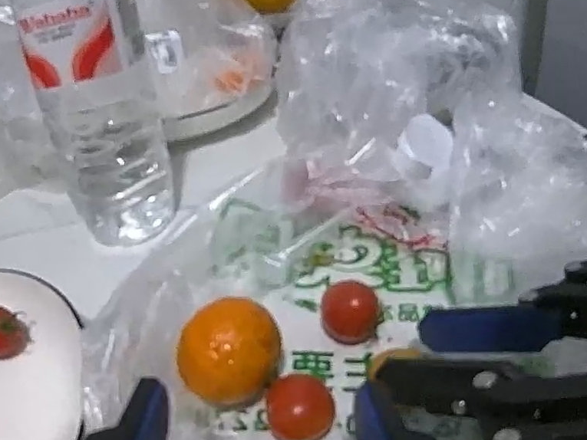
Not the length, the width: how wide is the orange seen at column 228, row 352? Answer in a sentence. I'd put it at 39 millimeters.
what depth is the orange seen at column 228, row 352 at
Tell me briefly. Depth: 176 millimeters.
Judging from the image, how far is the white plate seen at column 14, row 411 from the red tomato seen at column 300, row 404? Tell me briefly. 134 millimeters
